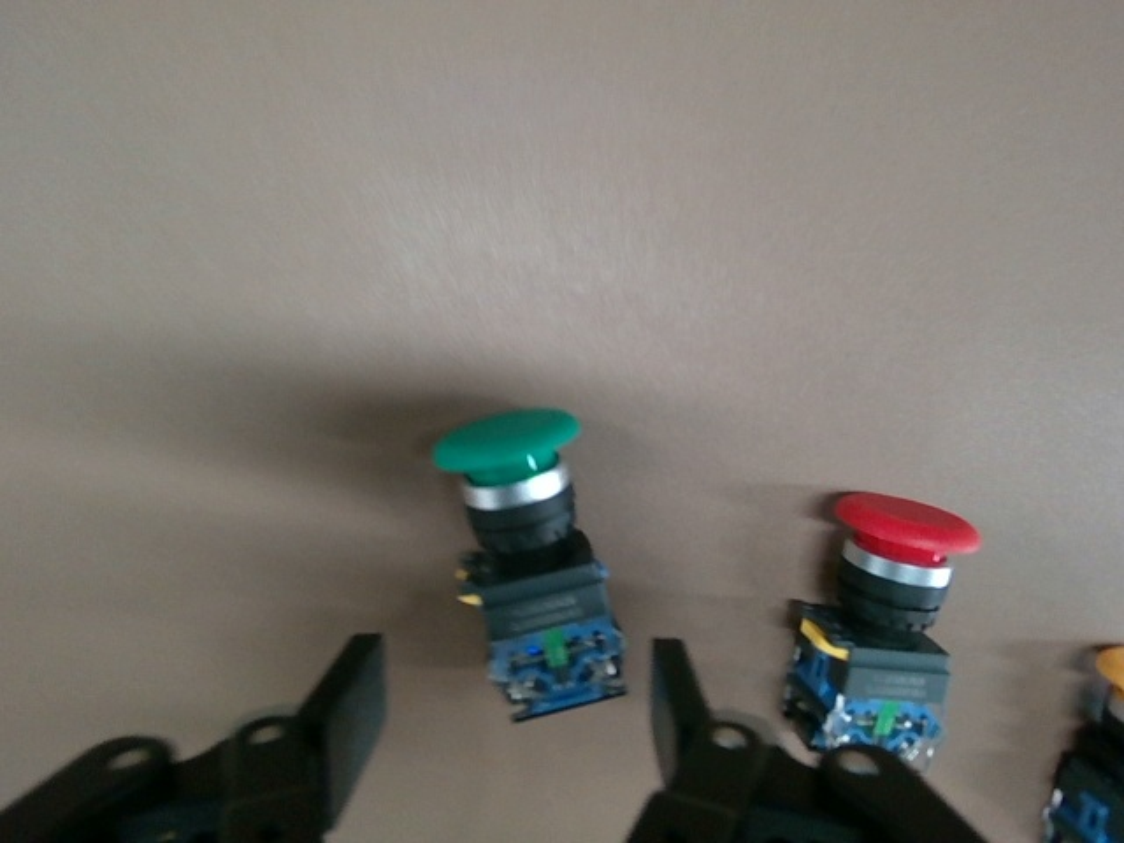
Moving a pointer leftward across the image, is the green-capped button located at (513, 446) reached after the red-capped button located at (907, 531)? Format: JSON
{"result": "yes"}
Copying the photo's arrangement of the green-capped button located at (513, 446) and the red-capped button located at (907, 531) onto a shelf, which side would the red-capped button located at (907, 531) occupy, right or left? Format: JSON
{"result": "right"}
